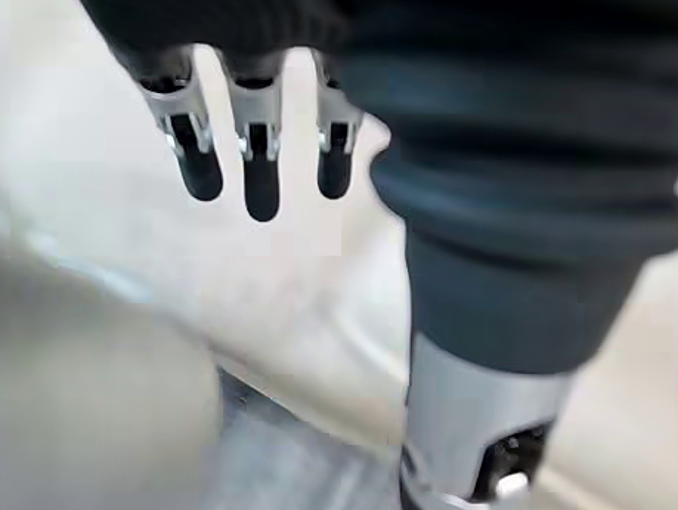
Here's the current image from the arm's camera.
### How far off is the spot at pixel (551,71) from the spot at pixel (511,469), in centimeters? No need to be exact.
6 centimeters

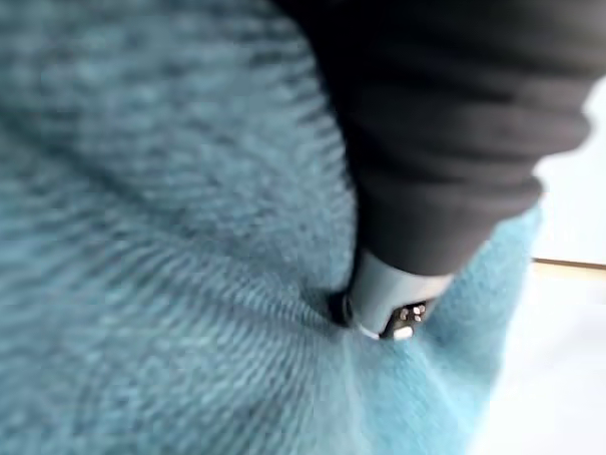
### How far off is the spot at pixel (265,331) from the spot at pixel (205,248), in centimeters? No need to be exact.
2 centimeters

